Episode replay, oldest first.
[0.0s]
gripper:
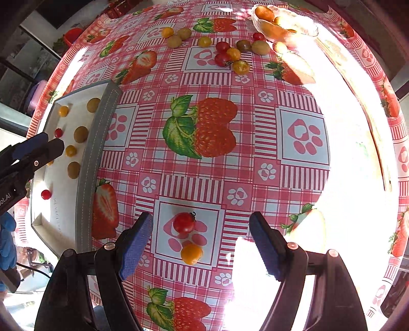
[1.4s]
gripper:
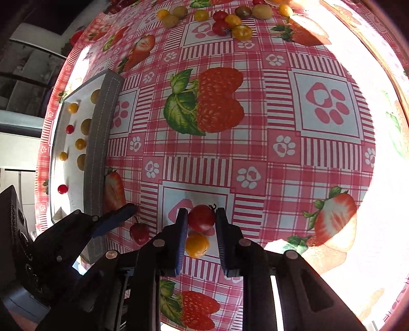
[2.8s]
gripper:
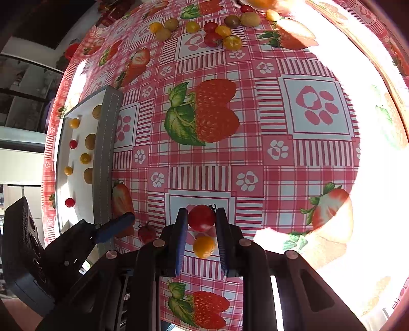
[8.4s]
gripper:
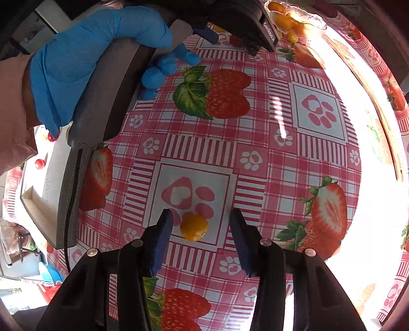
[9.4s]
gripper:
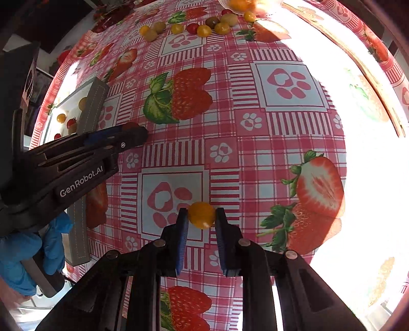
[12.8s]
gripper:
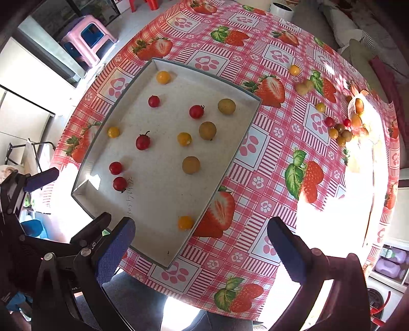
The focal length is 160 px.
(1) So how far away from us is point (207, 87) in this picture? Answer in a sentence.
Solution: The estimated depth of point (207, 87) from the camera is 241 mm.
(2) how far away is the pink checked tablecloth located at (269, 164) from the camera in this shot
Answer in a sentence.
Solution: The distance from the camera to the pink checked tablecloth located at (269, 164) is 233 mm.
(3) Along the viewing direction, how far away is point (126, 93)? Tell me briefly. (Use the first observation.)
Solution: Looking through the camera, point (126, 93) is about 202 mm away.
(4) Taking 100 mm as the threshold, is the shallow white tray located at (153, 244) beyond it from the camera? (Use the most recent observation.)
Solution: yes
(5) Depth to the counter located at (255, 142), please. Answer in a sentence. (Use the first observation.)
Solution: The range from the camera to the counter located at (255, 142) is 159 mm.
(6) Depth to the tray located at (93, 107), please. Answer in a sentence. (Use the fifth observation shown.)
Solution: The estimated depth of the tray located at (93, 107) from the camera is 181 mm.
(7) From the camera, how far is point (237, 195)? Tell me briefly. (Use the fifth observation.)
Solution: Point (237, 195) has a depth from the camera of 126 mm.
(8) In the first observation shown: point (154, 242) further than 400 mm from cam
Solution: no
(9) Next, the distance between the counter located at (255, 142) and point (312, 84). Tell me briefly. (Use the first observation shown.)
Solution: Straight-line distance, the counter located at (255, 142) to point (312, 84): 141 mm.
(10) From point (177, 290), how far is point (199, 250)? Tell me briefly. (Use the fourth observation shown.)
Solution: The distance separating point (177, 290) and point (199, 250) is roughly 49 mm.
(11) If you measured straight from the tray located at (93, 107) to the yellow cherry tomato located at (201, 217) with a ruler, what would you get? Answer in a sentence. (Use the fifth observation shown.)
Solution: The distance from the tray located at (93, 107) to the yellow cherry tomato located at (201, 217) is 220 mm.
